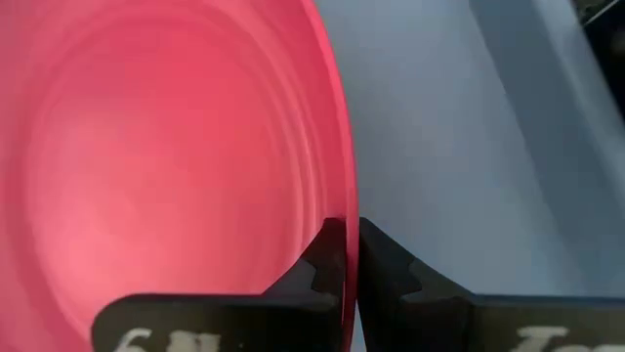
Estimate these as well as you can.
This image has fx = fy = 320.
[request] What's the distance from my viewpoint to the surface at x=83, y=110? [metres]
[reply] ~0.159 m
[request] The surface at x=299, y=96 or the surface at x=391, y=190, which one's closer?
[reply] the surface at x=299, y=96
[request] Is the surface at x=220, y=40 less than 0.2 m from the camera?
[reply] yes
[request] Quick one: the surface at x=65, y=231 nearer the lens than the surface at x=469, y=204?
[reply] no
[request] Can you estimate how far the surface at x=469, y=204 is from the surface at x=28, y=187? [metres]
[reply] ~0.223 m
